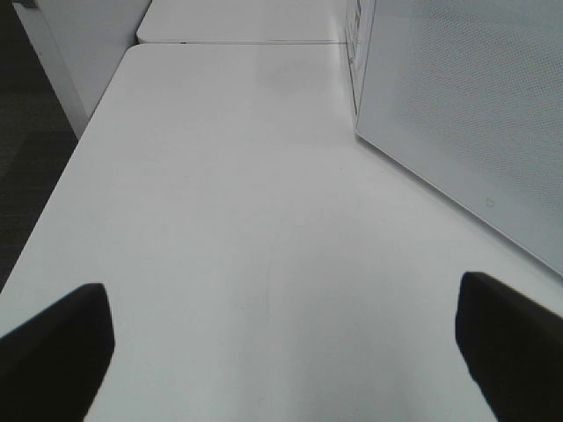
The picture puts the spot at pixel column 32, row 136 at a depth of one hundred seventy-seven centimetres.
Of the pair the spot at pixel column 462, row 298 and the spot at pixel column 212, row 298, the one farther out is the spot at pixel column 212, row 298.
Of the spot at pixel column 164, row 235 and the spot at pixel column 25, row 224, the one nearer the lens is the spot at pixel column 164, row 235.
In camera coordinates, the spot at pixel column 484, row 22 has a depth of thirty-three centimetres.
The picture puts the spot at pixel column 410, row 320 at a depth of thirty-eight centimetres.
